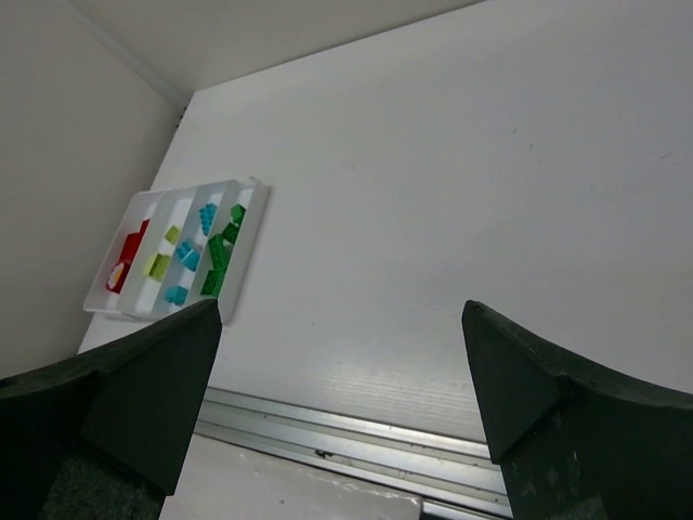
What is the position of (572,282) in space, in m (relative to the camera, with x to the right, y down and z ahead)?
(0.236, 0.027, 0.460)

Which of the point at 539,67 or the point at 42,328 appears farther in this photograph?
the point at 42,328

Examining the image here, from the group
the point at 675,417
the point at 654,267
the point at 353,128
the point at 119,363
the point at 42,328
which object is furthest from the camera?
the point at 42,328

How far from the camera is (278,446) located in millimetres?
549

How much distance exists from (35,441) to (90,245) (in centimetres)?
100.8

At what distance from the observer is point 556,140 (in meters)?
0.544

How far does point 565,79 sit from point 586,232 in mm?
241

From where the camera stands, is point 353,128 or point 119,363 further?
point 353,128

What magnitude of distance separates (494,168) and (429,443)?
1.167 feet

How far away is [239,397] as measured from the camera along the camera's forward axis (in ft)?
1.998

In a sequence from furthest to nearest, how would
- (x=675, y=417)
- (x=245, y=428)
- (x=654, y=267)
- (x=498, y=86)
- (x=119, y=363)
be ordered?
1. (x=498, y=86)
2. (x=245, y=428)
3. (x=654, y=267)
4. (x=119, y=363)
5. (x=675, y=417)

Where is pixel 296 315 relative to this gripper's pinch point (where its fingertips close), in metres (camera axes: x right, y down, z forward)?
(-0.081, 0.067, 0.471)

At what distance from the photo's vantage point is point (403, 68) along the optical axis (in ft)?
2.447

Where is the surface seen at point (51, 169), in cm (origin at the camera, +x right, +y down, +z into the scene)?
(-62.7, -18.0, 86.4)

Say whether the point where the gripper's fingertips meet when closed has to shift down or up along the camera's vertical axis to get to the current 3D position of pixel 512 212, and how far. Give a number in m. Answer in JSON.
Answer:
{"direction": "up", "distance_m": 0.074}

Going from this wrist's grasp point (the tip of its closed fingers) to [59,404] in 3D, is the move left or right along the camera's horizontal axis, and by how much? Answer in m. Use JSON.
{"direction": "left", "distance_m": 0.044}

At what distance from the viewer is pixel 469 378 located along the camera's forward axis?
469 mm

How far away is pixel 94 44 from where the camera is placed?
0.950m

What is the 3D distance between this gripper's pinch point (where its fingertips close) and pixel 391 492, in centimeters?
38.1

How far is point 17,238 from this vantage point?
2.655ft

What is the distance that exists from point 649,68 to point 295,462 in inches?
25.98

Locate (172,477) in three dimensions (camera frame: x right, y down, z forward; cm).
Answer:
(-4.9, 5.9, 11.3)

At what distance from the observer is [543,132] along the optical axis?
0.558m

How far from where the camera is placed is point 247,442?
0.573 m

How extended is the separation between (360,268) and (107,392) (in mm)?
522

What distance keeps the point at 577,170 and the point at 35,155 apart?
3.196 ft

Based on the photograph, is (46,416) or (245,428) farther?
(245,428)
